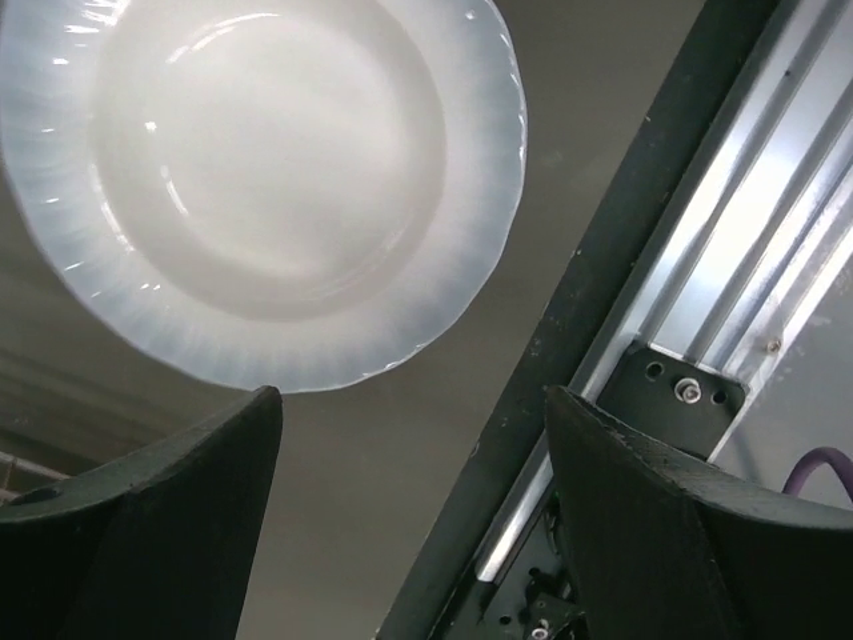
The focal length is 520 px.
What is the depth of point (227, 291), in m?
0.240
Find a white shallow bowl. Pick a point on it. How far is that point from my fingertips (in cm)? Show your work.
Where the fingertips would meet: at (413, 395), depth ≈ 14.9 cm
White shallow bowl: at (271, 187), depth ≈ 24.0 cm
Ahead = object depth - fingertip depth = 24.0 - 14.9 = 9.1 cm
Right of the fingertips ≈ -6.8 cm
Down from the fingertips ≈ -8.3 cm
Distance = √(ahead² + right² + down²) = √(9.1² + (-6.8)² + (-8.3)²) = 14.1 cm
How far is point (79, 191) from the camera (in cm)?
21.6
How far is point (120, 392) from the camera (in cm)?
27.9
